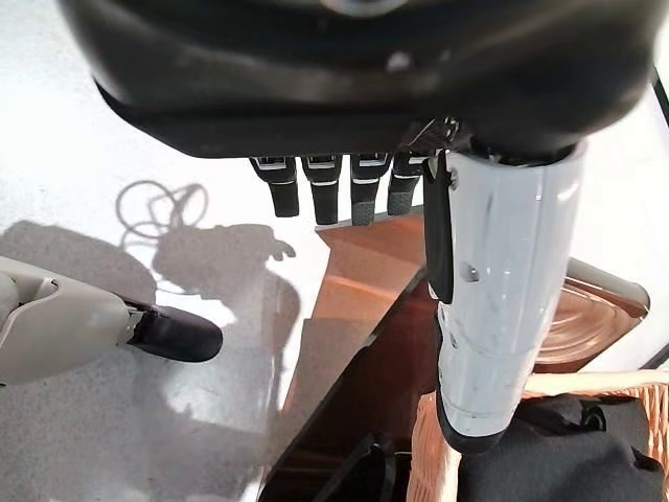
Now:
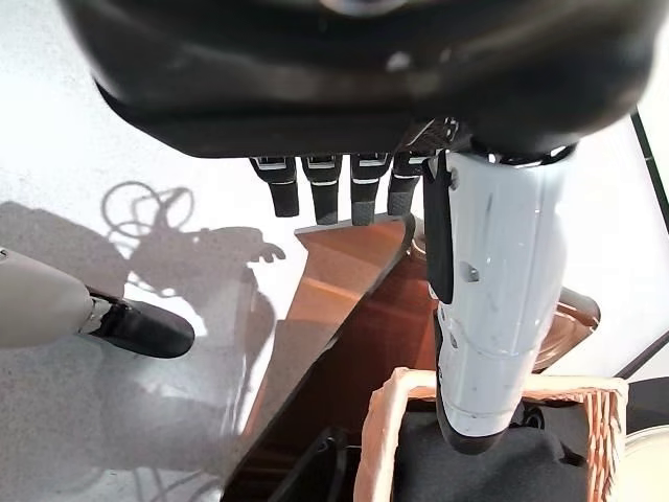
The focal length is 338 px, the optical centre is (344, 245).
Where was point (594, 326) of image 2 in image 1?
[643, 315]
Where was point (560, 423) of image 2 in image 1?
[622, 421]
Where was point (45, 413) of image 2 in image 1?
[82, 421]
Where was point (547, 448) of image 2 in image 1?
[620, 453]
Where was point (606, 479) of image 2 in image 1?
out of view
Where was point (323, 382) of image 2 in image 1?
[359, 383]
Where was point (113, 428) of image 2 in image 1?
[148, 433]
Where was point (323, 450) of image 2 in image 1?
[367, 454]
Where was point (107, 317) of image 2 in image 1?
[138, 325]
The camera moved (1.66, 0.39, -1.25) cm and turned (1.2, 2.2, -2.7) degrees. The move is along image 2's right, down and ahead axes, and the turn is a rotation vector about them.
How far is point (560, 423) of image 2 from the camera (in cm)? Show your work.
Same point in image 1: (622, 421)
Lens distortion: small
Without the rotation = (622, 421) rotated by (-1.2, -2.2, 2.7) degrees = (595, 437)
Parallax in x = 595 - 560 = 35 px
Pixels from centre = 595 - 344 = 251 px
Depth = (focal length * move right - pixels from centre * move ahead) / parallax = (338 * 1.66 - 251 * (-1.25)) / 35 = (561.08 - (-313.75)) / 35 = 874.83 / 35 = 25.0 cm
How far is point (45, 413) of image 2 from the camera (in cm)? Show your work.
Same point in image 1: (82, 421)
Lens distortion: small
Without the rotation = (82, 421) rotated by (-1.2, -2.2, 2.7) degrees = (49, 422)
Parallax in y = 422 - 413 = 9 px, too small to triangulate
Depth by eye: about 41.0 cm
